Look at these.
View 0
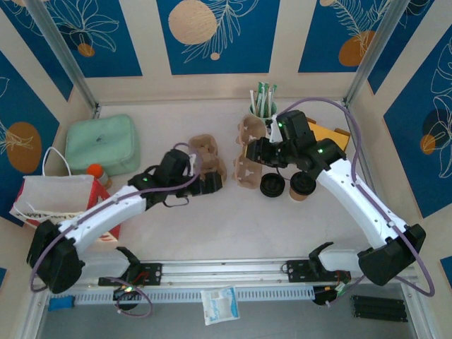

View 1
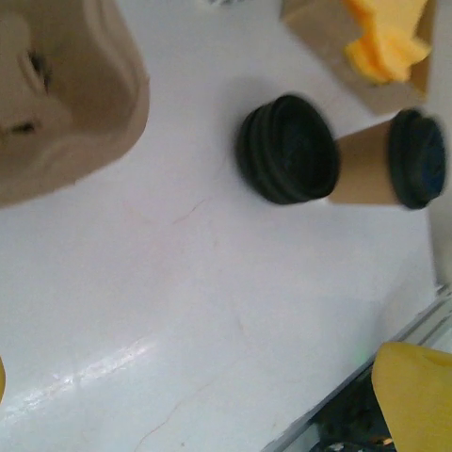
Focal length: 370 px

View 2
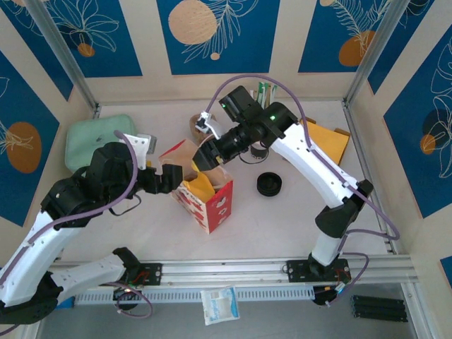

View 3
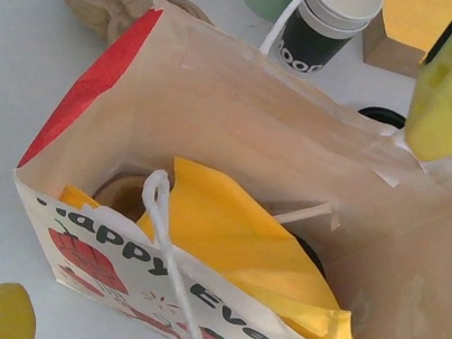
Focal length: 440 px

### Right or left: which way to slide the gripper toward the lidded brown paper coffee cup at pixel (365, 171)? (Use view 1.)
right

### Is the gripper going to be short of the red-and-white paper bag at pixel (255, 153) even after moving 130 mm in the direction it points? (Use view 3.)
yes

